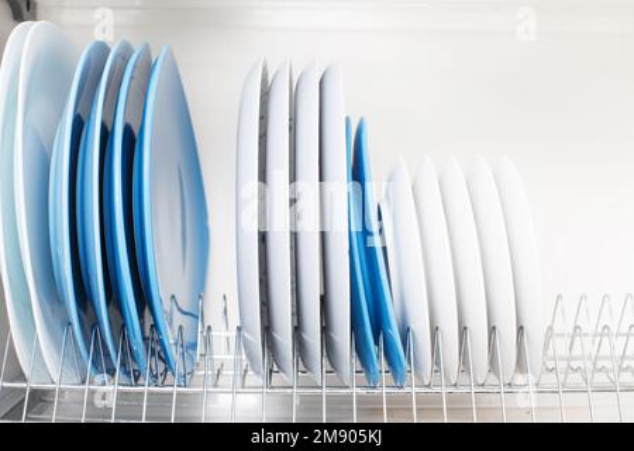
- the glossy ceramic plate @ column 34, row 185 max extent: 10 in
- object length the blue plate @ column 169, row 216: 10 in
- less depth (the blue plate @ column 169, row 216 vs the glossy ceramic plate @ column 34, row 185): the glossy ceramic plate
